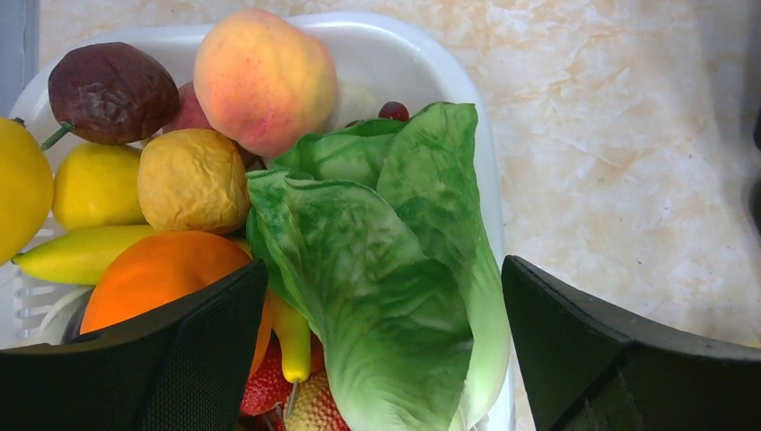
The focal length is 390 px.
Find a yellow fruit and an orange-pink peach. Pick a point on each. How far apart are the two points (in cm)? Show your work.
Yellow fruit: at (96, 175), depth ≈ 21.7 cm
Orange-pink peach: at (265, 81), depth ≈ 19.3 cm
Gap in the image plane ≈ 11.2 cm
Depth gap = 21.7 - 19.3 = 2.4 cm
Distance = sqrt(gap in the image plane^2 + depth gap^2) = sqrt(11.2^2 + 2.4^2) = 11.5 cm
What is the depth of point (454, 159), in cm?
15.2
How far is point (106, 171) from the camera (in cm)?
22.0
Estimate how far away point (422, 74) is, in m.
0.227
